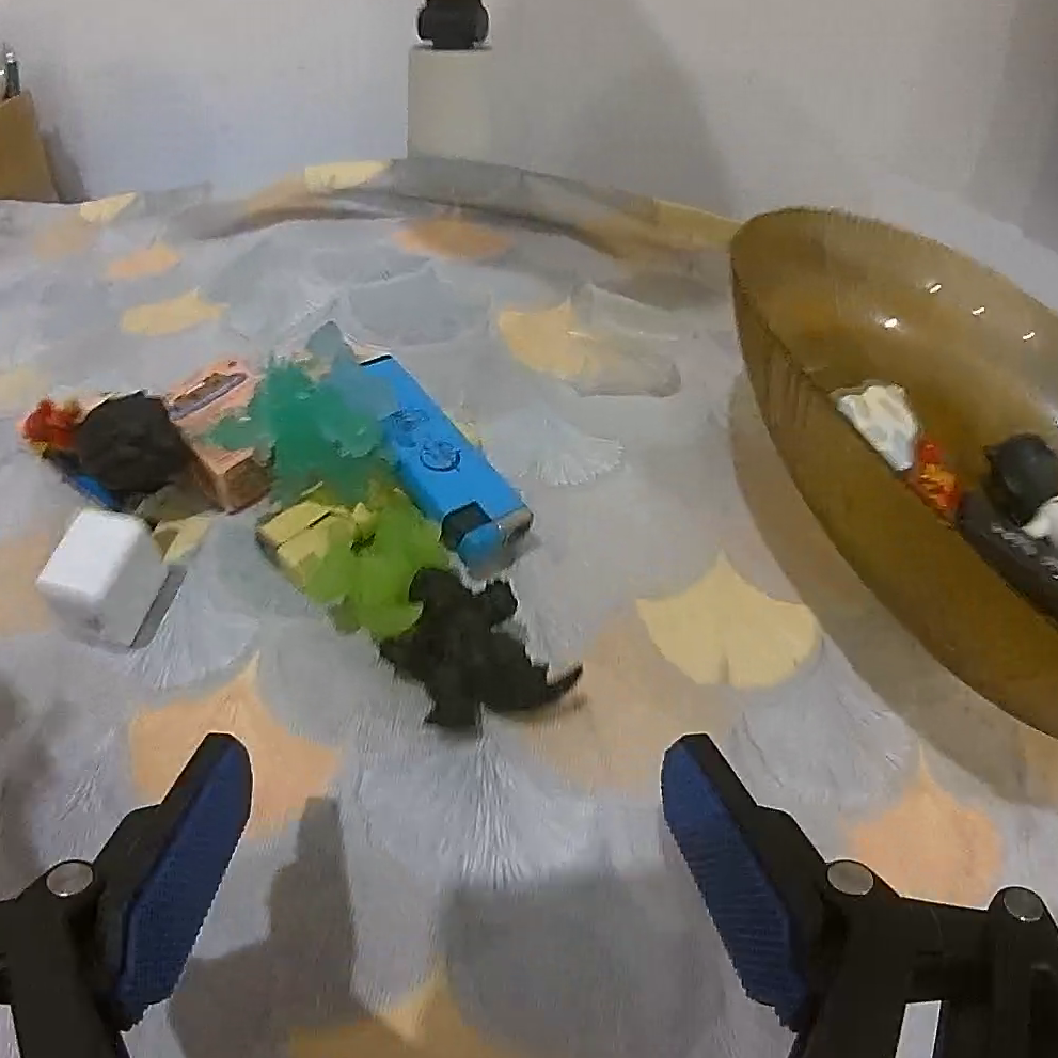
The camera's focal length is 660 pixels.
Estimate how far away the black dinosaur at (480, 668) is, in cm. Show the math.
Real size ~ 4.2 cm
Edge pixels: (410, 588), (519, 713)
Size in pixels = sqrt((519 - 410)**2 + (713 - 588)**2) = 166 px
Distance from the camera = focal length * real size / size in pixels = 660 * 4.2 / 166 = 16.7 cm
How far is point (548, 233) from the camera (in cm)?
30.0
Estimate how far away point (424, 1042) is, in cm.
11.3
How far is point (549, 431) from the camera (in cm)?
23.0
